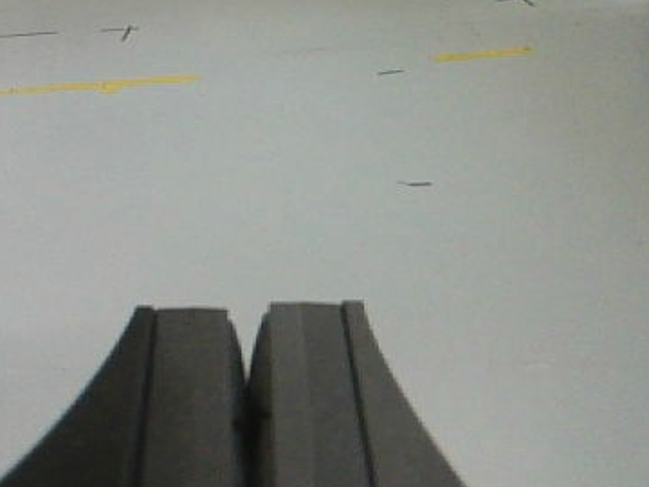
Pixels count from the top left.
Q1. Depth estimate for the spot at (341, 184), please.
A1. 193 cm

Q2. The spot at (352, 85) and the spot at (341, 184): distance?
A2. 52 cm

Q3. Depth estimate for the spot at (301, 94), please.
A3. 231 cm

